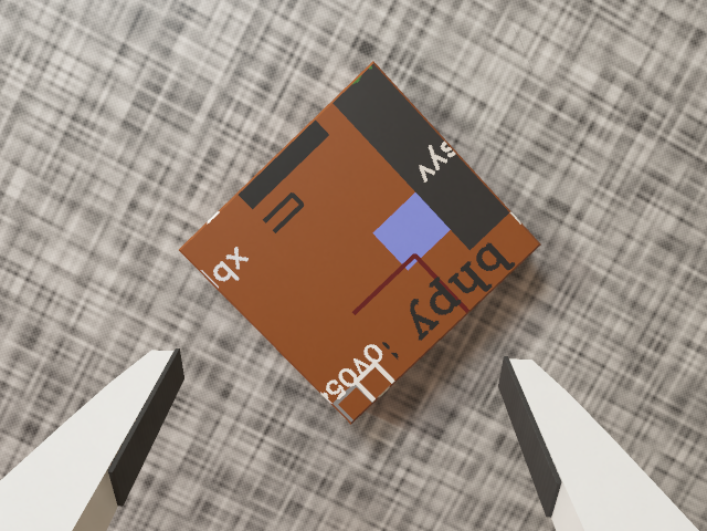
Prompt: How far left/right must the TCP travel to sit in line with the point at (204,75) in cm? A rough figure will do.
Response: 5 left

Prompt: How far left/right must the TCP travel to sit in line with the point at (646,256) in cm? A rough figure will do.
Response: 11 right

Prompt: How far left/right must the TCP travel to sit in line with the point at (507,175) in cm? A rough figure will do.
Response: 6 right

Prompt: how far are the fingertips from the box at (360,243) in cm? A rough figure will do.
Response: 7

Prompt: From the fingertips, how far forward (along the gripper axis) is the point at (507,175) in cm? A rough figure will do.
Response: 10

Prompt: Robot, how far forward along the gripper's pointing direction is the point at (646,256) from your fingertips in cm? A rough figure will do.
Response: 9

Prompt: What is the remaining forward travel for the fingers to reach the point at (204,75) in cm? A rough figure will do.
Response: 11

